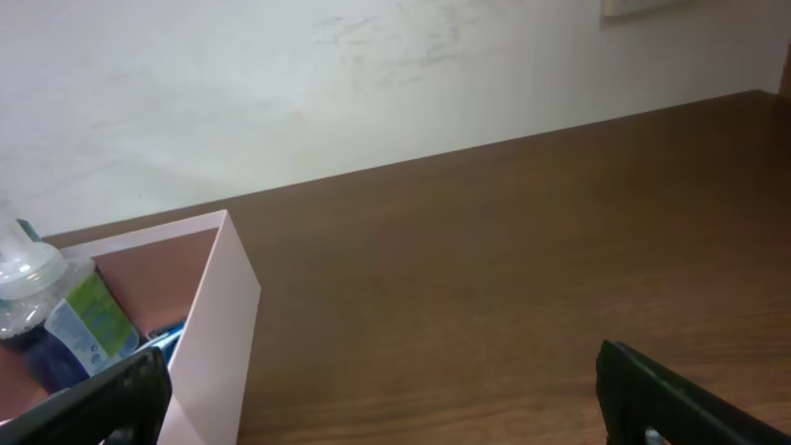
Distance, please: fingertips to the bottle @ (57, 320).
[A] 23.3 in
[B] 2.9 in
[C] 5.8 in
[D] 11.6 in
Answer: [D]
